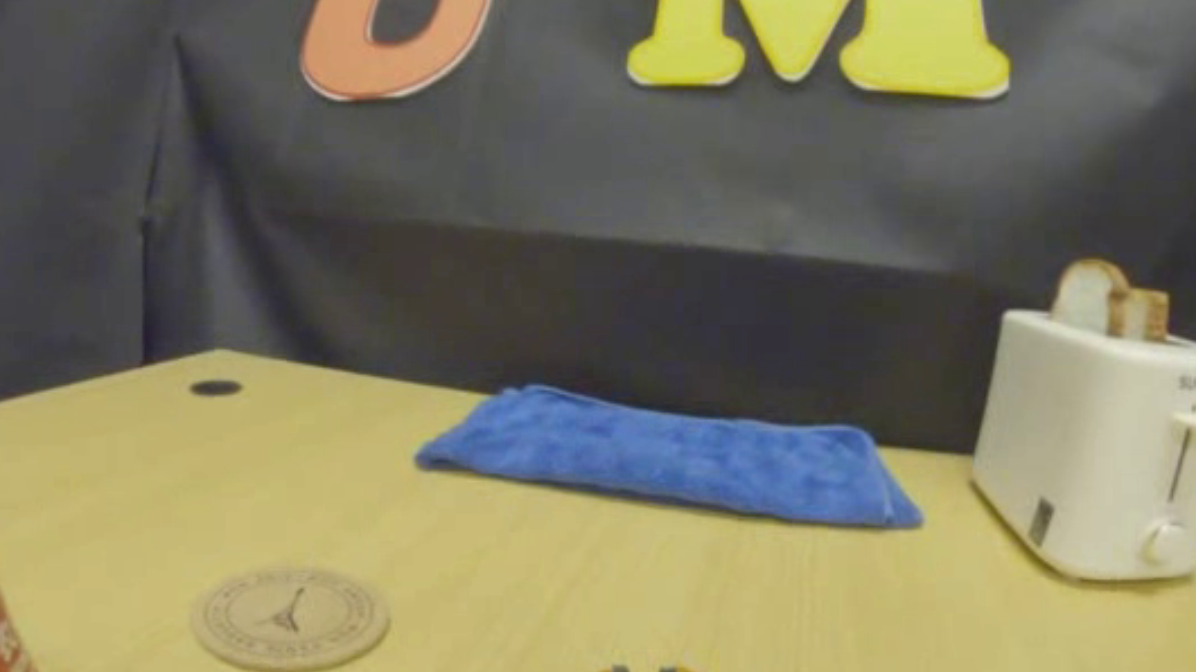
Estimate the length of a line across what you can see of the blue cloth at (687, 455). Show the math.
Actual span ≈ 34.9 cm
Edge pixels: (458, 425), (897, 483)
Apparent span = √((897 − 458)² + (483 − 425)²) = 443 px
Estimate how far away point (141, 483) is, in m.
0.398
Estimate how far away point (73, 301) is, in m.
0.779
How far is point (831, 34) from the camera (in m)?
0.580
